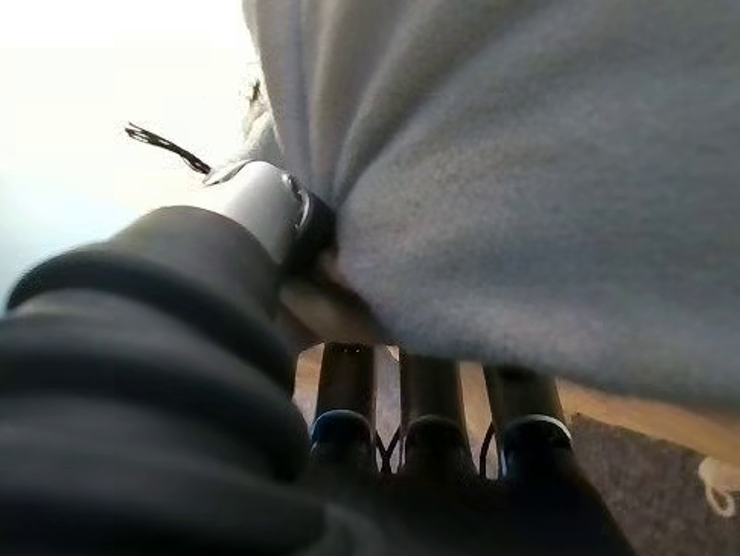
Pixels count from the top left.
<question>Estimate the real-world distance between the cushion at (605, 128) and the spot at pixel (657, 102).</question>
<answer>Around 0.008 metres.</answer>
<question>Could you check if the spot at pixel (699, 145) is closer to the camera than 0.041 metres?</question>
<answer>No.</answer>
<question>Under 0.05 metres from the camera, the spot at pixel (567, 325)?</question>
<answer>No.</answer>
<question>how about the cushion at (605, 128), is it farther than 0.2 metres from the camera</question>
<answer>No.</answer>
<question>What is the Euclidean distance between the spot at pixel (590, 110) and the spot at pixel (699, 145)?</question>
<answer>Around 0.016 metres.</answer>
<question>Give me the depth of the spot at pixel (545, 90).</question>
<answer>Around 0.078 metres.</answer>
